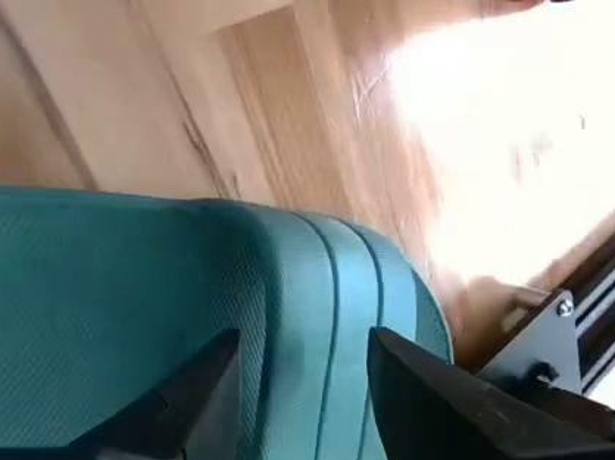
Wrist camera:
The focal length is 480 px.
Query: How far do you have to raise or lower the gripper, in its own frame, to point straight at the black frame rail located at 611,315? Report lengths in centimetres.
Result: Shift 7.9 centimetres down.
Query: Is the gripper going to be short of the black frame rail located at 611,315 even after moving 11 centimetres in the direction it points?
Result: yes
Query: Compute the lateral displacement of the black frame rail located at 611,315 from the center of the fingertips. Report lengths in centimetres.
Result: Best guess: 20.8 centimetres to the right.
